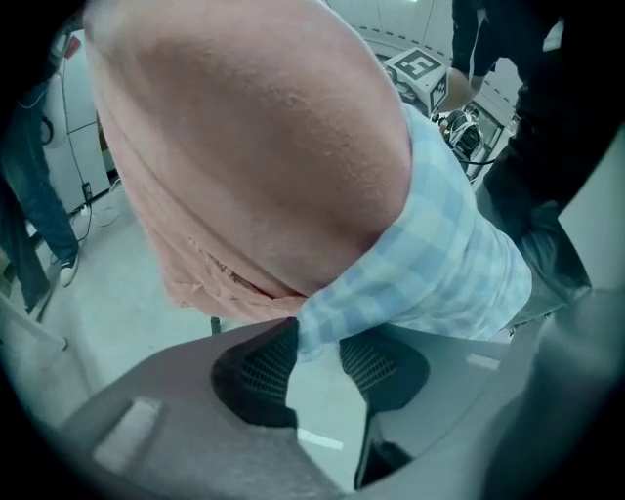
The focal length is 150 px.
Along the camera's viewing axis, the spot at pixel [372, 354] is 69 mm out.
Measured from the camera, the spot at pixel [364, 354] is 76 mm away.
The direct distance between the spot at pixel [360, 348] and the spot at pixel [372, 354] works out to 12 mm.
From where the picture was taken, the spot at pixel [360, 348] is about 80 mm away.
